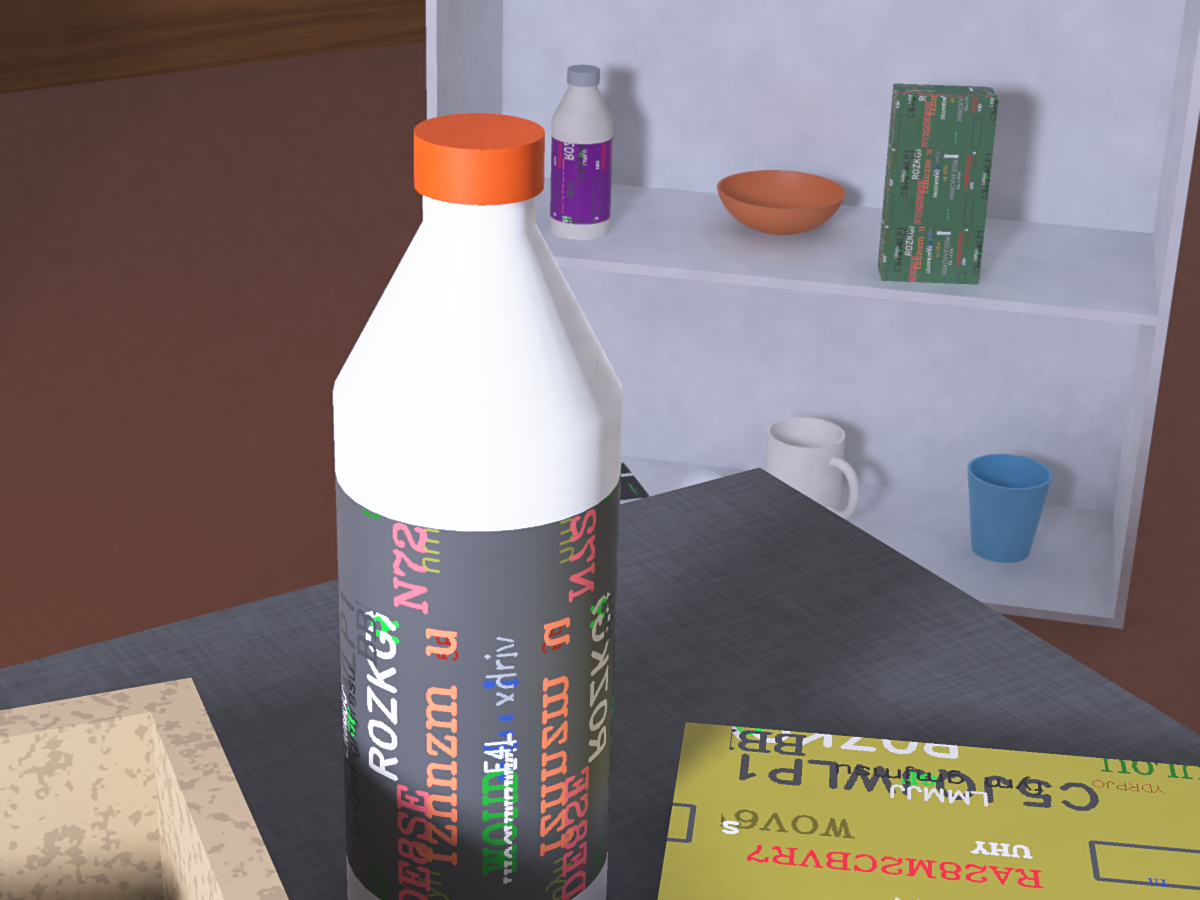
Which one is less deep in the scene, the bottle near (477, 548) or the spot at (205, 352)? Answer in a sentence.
The bottle near (477, 548) and the spot at (205, 352) differ in depth, and the closer of them is the bottle near (477, 548).

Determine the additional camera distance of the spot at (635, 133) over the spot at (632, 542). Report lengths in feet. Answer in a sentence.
The extra depth of the spot at (635, 133) over the spot at (632, 542) is 4.4 feet.

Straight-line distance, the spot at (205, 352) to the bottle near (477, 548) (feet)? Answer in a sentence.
Measured in 3D, the distance from the spot at (205, 352) to the bottle near (477, 548) is 6.8 feet.

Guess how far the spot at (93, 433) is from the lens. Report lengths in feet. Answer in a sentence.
From the lens, the spot at (93, 433) is about 7.5 feet away.

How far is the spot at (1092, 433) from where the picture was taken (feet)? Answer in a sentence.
The range from the camera to the spot at (1092, 433) is 7.0 feet.

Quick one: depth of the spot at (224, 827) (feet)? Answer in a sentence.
The camera sees the spot at (224, 827) at a depth of 1.5 feet.

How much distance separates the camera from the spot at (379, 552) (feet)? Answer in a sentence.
The camera is separated from the spot at (379, 552) by 1.6 feet.

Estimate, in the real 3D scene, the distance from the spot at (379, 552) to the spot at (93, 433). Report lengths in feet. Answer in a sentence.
The distance separating the spot at (379, 552) and the spot at (93, 433) is roughly 6.1 feet.

